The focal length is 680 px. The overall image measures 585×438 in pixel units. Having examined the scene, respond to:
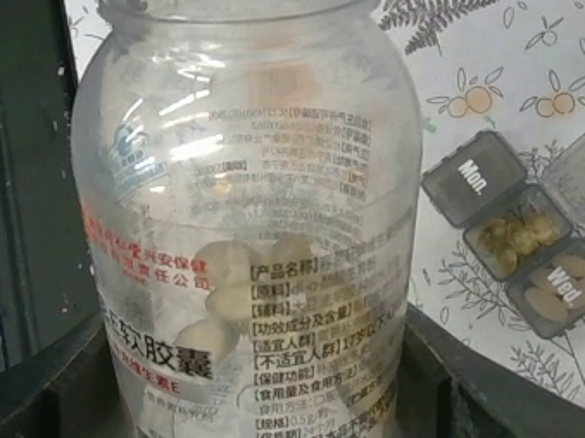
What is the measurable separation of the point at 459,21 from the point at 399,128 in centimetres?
25.6

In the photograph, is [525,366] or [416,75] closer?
[525,366]

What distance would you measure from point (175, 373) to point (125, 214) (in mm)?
24

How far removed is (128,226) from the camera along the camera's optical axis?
0.09 metres

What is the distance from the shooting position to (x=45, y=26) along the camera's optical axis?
376 mm

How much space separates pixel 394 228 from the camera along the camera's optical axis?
0.09 meters

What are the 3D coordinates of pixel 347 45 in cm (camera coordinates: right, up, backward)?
(0.7, 2.1, -8.2)

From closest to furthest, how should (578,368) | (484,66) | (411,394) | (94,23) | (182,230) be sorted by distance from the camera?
(182,230) < (411,394) < (578,368) < (484,66) < (94,23)

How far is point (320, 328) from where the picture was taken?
3.57 inches

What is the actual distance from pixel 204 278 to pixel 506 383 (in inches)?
1.75

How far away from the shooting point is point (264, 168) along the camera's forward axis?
80 mm

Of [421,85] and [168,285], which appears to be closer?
[168,285]

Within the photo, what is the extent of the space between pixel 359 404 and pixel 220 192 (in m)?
0.04

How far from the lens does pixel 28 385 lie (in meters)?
0.09

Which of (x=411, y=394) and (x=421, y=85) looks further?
(x=421, y=85)

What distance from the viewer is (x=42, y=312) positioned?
35.1 centimetres

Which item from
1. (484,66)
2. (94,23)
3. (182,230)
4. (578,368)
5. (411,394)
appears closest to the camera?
(182,230)

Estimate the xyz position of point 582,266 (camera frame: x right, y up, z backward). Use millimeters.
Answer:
(116, -19, -275)

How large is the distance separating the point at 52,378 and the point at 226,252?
0.03 m

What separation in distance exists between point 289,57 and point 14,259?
0.32 m

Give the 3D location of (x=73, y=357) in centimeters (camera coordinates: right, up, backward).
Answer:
(-3.4, -2.2, -10.3)

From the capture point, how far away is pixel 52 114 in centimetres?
36.7

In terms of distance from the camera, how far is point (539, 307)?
27.6 centimetres
